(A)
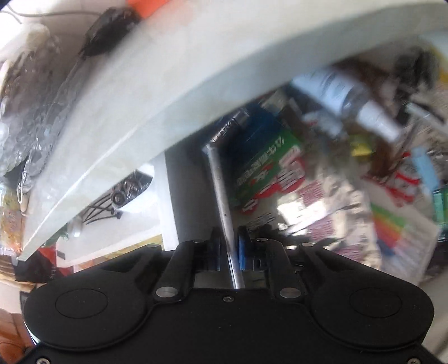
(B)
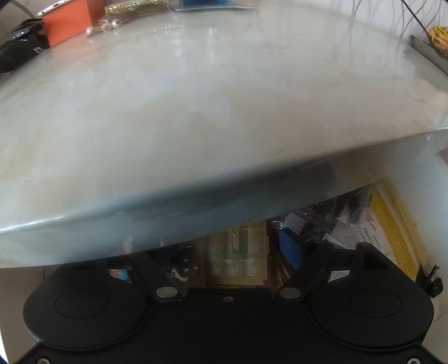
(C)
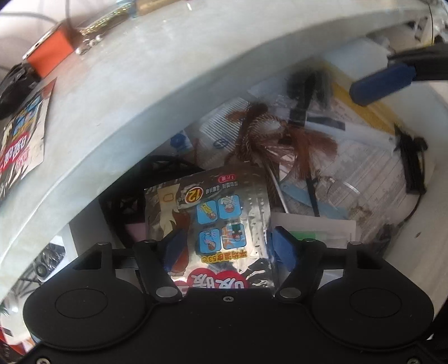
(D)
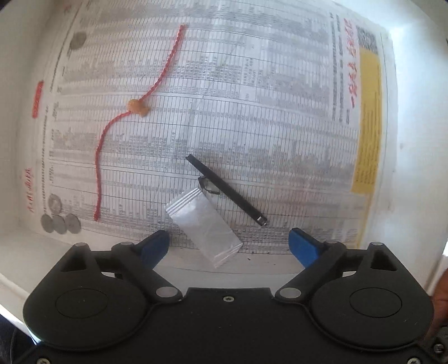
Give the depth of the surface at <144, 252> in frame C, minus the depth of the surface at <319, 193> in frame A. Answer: -7.3 cm.
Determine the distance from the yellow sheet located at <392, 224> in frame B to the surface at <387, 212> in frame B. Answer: Approx. 1.7 cm.
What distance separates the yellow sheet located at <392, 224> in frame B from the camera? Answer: Approx. 19.7 cm.
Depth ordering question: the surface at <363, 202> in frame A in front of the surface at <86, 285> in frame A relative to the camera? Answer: Nope.
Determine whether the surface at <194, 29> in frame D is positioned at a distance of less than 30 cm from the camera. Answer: Yep.
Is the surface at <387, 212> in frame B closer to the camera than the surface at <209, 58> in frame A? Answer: Nope.
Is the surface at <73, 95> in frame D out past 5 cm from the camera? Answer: Yep.
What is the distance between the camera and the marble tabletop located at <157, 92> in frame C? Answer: Approx. 10.1 cm.
